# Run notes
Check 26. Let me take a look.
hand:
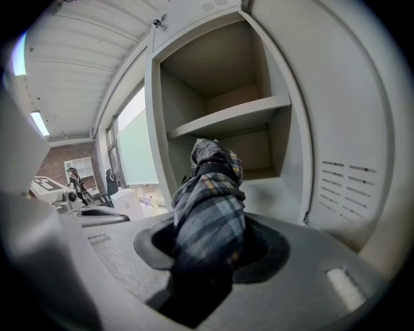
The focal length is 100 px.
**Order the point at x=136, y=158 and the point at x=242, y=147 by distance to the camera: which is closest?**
the point at x=242, y=147

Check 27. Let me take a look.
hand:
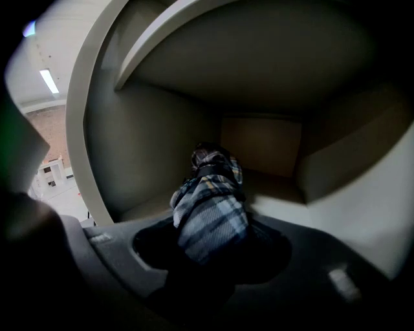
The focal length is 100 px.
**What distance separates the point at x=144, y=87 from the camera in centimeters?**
about 11.8 cm

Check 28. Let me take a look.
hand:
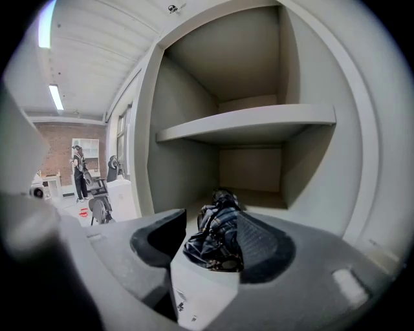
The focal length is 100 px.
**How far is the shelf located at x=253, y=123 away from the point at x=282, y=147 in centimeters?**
about 35.0 cm

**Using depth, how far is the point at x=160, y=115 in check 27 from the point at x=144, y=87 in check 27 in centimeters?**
about 5.7 cm

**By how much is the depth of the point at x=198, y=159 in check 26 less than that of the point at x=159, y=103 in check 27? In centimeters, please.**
2.6 cm

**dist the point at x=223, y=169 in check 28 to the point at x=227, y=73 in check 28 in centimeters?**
about 41.9 cm

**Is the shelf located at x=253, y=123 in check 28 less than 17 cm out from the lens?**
yes

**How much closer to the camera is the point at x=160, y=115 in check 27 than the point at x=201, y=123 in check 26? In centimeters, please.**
4.6 cm

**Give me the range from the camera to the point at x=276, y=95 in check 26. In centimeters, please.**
about 18.6 cm

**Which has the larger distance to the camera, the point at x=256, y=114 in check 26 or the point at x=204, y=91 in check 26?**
the point at x=204, y=91 in check 26

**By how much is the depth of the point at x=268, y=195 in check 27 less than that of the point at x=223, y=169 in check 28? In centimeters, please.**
31.3 cm

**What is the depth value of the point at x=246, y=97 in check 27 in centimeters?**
about 17.4 cm

